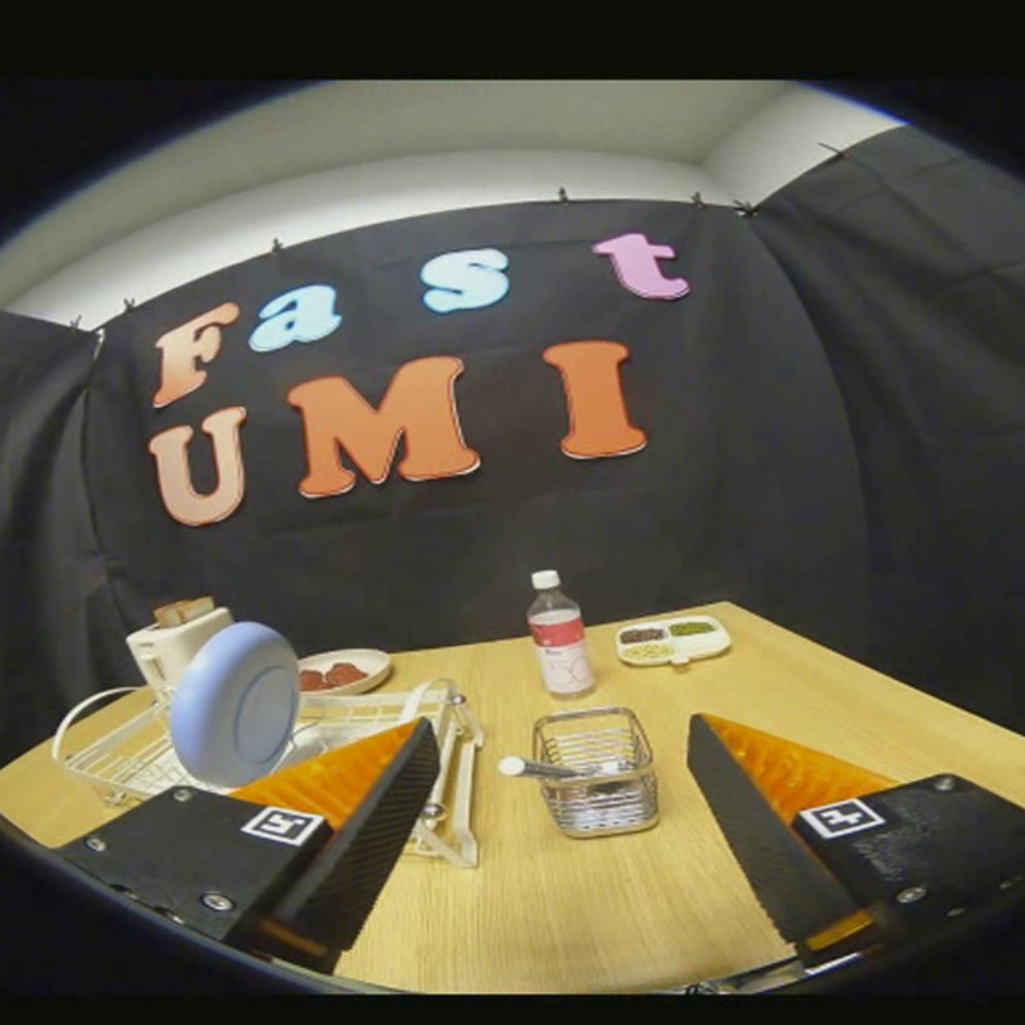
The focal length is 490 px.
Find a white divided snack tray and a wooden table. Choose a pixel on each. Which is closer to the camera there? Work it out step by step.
White divided snack tray: at (671, 640), depth ≈ 65.5 cm
Wooden table: at (861, 704), depth ≈ 38.8 cm
Depths: 38.8 < 65.5
Answer: wooden table
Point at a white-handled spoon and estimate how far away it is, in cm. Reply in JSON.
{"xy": [534, 768], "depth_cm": 27.3}
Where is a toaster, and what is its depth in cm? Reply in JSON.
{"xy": [175, 640], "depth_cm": 58.7}
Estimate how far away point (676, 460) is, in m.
0.854
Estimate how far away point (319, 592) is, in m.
0.848
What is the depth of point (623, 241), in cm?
80.9
